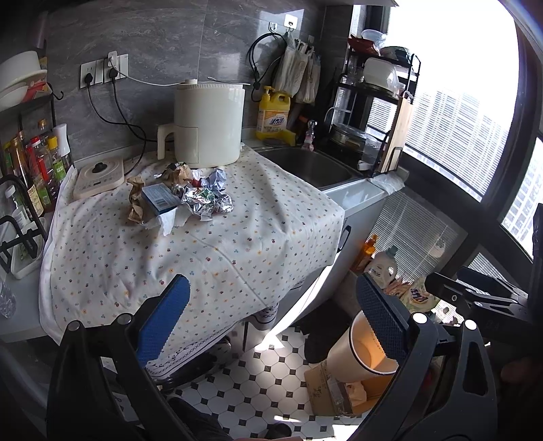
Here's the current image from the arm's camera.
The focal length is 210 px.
The surface at x=198, y=103 and the surface at x=141, y=205 sit about 29.8cm from each other.
The surface at x=370, y=229 and the surface at x=294, y=375 sit about 88.0cm from each other.
The surface at x=194, y=334 and the surface at x=243, y=176 sit about 43.4cm from each other.
